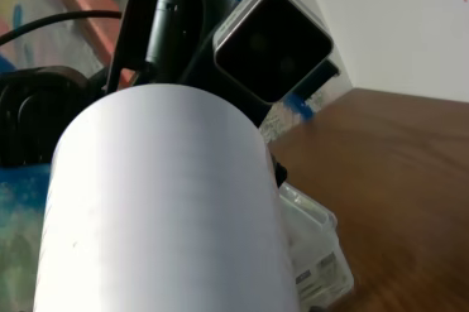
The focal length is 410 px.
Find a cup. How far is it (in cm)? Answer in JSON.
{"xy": [159, 224], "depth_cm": 8.5}
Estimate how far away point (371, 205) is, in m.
0.56
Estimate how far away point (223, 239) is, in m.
0.09
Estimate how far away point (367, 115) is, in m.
0.78
